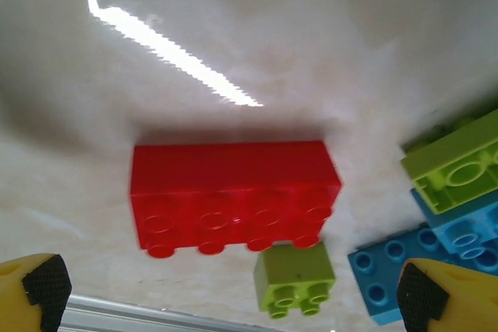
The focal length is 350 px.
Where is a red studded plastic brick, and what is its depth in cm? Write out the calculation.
Pixel: (208, 198)
Opposite edges: (132, 202), (335, 196)
Size in pixels = sqrt((335 - 132)^2 + (202 - 196)^2) = 203 px
Actual size ≈ 6.2 cm
Distance from the camera = focal length * actual size / size in pixels = 350 * 6.2 / 203 = 10.7 cm
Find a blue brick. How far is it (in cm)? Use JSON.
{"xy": [378, 263], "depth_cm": 17.2}
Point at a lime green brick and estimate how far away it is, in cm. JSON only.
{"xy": [453, 169], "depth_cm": 11.8}
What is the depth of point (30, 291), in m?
0.08
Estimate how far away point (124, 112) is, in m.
0.10
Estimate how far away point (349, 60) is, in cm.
9.7
